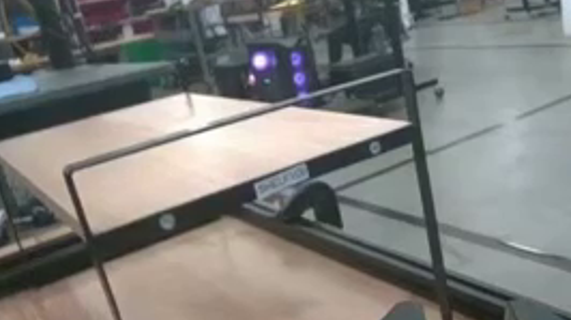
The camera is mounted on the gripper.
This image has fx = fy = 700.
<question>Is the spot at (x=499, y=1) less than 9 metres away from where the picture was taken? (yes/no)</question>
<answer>Yes.</answer>
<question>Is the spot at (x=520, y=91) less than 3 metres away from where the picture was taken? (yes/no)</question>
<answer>No.</answer>
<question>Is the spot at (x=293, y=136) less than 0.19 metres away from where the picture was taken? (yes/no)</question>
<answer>No.</answer>
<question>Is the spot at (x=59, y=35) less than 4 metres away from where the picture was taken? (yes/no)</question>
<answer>Yes.</answer>
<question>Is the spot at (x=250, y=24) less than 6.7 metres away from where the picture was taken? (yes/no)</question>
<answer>Yes.</answer>
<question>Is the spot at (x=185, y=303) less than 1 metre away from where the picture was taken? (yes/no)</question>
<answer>Yes.</answer>
